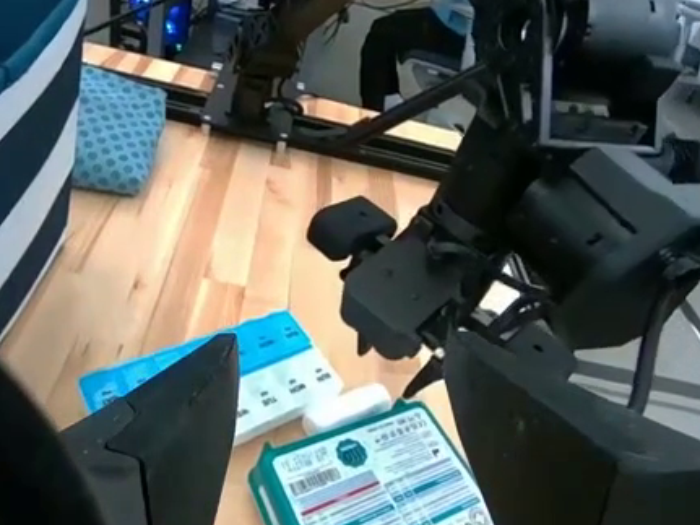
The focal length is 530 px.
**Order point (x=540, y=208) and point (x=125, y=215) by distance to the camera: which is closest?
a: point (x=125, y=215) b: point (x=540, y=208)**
b

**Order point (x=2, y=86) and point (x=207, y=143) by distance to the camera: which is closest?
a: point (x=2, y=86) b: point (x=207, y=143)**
a

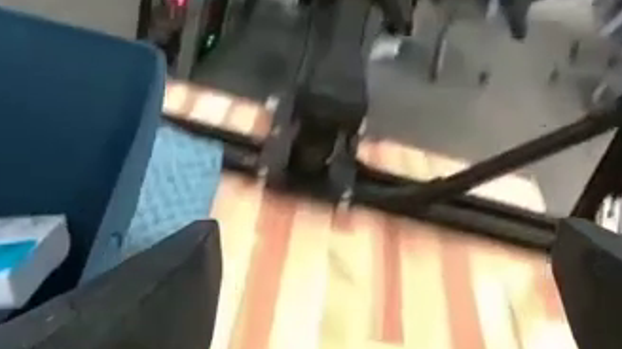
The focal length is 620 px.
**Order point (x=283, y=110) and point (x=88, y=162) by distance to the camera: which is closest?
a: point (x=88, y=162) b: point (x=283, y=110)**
a

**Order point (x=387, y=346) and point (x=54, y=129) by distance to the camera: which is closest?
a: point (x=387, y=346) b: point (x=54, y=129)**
b

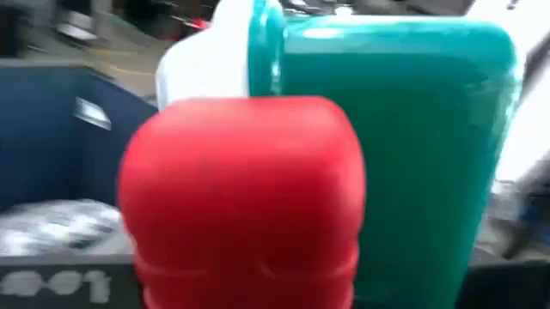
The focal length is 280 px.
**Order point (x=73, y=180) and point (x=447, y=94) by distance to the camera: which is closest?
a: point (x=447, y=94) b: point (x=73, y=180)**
a

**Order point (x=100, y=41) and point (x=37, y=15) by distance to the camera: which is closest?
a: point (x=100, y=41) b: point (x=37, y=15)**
b

